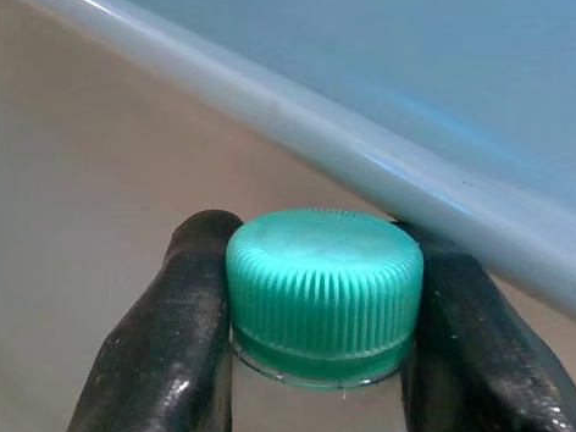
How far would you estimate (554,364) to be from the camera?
0.06 metres

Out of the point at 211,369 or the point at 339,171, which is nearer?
the point at 211,369

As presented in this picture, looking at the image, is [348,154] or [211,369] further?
[348,154]

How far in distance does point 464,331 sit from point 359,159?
0.110 ft

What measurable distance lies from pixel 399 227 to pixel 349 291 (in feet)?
0.08

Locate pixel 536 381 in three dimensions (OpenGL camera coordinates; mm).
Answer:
(30, -20, -60)

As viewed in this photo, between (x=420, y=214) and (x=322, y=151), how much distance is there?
0.02 meters

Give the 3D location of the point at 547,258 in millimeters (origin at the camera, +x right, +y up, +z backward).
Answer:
(39, -6, -76)

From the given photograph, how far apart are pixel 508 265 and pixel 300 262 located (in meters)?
0.03

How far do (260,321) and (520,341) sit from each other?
0.109 feet

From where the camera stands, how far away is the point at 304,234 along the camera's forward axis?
7.7cm

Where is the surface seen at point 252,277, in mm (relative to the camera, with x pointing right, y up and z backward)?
(-5, -8, -67)

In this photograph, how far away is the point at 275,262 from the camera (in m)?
0.07

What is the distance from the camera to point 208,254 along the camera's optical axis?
75mm

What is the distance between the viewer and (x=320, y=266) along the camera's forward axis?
0.220ft

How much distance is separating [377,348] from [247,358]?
0.72 inches

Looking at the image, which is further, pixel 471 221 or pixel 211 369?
pixel 471 221

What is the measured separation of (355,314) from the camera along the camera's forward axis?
0.209 ft

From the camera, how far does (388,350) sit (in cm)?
6.8

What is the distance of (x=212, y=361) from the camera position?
2.32 inches

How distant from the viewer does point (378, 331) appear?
0.07 meters
